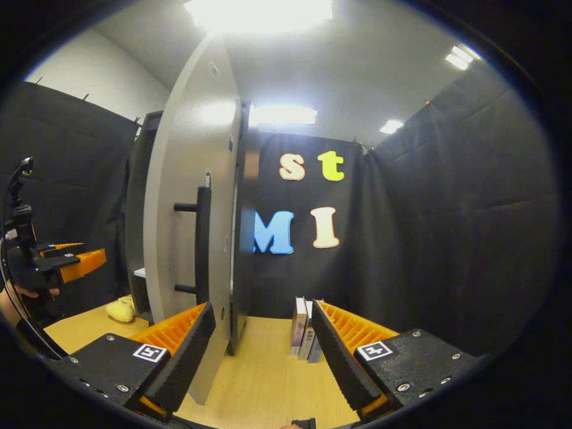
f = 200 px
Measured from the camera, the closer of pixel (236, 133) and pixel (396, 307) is pixel (236, 133).
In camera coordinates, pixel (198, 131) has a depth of two hundred fourteen millimetres.
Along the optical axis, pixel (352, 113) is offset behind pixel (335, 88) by five hundred fifty-three millimetres.
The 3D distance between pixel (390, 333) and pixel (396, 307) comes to nine hundred forty-one millimetres.
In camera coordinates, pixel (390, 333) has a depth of eighty-two millimetres.
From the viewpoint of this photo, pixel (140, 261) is five hundred thirty-nine millimetres away.
